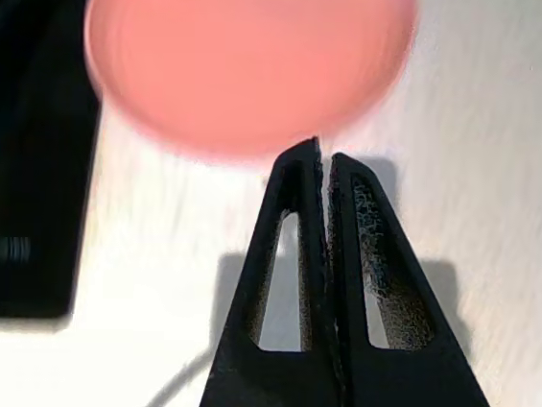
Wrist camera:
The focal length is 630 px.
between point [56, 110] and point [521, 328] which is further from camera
point [56, 110]
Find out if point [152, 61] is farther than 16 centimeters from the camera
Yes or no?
yes
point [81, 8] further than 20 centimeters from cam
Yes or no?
yes
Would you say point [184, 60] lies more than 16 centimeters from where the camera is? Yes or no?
yes
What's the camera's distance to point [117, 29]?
39.4 centimeters
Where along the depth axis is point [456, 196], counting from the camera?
34.3 centimeters
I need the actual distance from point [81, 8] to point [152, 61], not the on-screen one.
6.8 centimeters
